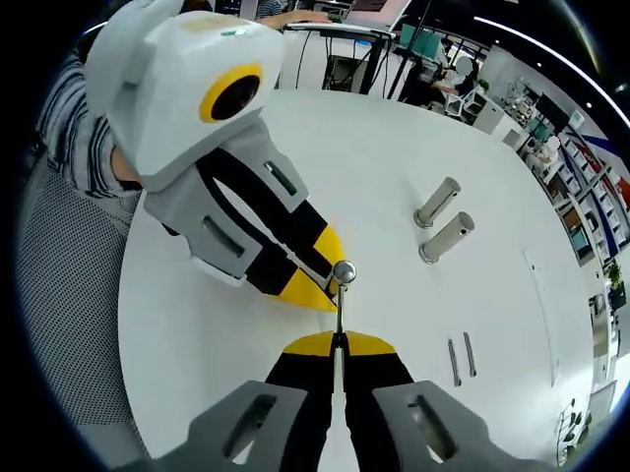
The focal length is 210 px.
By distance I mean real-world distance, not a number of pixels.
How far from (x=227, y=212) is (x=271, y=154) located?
0.046 meters

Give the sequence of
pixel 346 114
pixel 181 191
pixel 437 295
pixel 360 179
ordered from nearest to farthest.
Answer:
pixel 181 191
pixel 437 295
pixel 360 179
pixel 346 114

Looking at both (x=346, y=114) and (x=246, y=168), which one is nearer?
(x=246, y=168)

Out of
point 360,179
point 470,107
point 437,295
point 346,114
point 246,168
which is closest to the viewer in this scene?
point 246,168

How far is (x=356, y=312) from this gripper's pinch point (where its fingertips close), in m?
0.042

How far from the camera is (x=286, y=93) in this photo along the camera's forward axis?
1.113 feet

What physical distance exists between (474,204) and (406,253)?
190 mm

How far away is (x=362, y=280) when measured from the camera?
0.177m

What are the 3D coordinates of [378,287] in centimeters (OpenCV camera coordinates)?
(4.5, 4.2, 17.6)

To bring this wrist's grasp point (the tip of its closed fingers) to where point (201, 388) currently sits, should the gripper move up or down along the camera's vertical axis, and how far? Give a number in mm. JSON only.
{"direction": "down", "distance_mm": 53}

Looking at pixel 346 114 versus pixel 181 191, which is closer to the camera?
pixel 181 191

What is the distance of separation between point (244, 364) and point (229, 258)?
0.091 meters

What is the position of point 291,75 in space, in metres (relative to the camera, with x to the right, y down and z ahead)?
(-0.313, -1.459, 1.382)

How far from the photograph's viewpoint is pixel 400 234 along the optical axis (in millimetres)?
209

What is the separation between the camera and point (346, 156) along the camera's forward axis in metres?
0.256

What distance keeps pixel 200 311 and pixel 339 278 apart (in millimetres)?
118

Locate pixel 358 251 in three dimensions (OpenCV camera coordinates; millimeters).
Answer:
(29, 10, 190)

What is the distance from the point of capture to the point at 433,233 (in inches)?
8.65

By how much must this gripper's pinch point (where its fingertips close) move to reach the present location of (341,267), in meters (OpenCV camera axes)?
(0.003, -0.047, -0.017)

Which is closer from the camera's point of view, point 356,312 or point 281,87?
point 356,312

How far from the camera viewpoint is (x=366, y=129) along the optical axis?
0.306m

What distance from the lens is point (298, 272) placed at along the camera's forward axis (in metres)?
0.114

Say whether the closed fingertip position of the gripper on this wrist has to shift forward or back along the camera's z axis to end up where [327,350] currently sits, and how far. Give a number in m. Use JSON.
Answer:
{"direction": "back", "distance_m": 0.040}

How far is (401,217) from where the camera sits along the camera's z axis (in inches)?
8.69

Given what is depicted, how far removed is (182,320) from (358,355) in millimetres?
141

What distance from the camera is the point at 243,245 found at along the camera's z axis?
0.321ft
